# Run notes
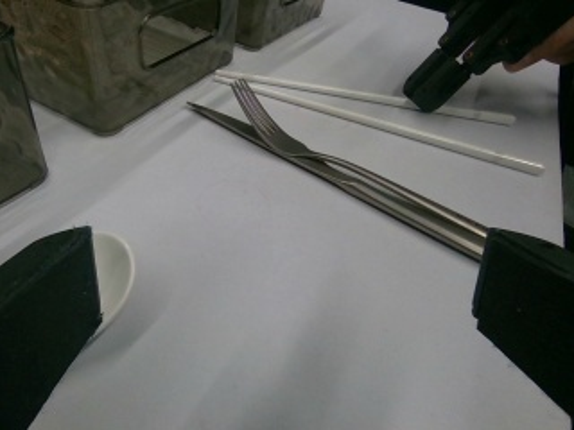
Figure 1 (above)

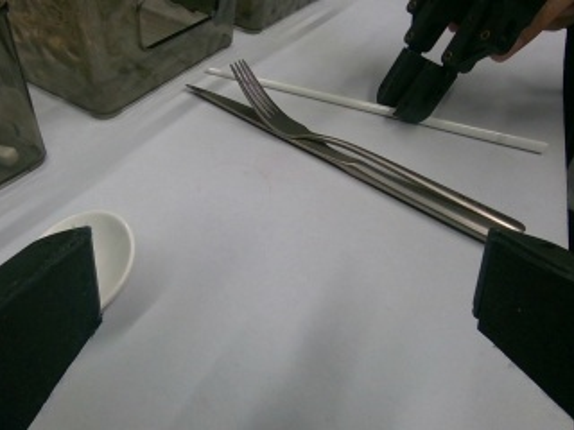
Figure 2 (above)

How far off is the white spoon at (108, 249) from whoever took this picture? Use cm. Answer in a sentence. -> From the viewpoint of this photo, the white spoon at (108, 249) is 15.4 centimeters away.
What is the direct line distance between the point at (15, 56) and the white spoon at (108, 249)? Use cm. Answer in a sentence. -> The Euclidean distance from the point at (15, 56) to the white spoon at (108, 249) measures 9.3 centimeters.
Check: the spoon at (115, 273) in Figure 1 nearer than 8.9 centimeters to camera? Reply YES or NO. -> NO.
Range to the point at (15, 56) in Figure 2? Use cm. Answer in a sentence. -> The z-distance from the camera to the point at (15, 56) in Figure 2 is 15.5 centimeters.
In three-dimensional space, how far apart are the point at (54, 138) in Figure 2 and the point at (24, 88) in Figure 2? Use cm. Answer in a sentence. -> The point at (54, 138) in Figure 2 and the point at (24, 88) in Figure 2 sit about 4.7 centimeters from each other.
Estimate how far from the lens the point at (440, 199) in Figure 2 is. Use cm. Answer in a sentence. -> The point at (440, 199) in Figure 2 appears at a camera distance of 22.8 centimeters.
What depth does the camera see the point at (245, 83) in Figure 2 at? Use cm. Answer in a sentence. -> The scene depth at the point at (245, 83) in Figure 2 is 25.0 centimeters.
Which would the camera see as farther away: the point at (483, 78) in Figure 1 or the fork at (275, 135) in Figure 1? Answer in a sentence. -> Comparing the point at (483, 78) in Figure 1 with the fork at (275, 135) in Figure 1, the object at greater depth is the point at (483, 78) in Figure 1.
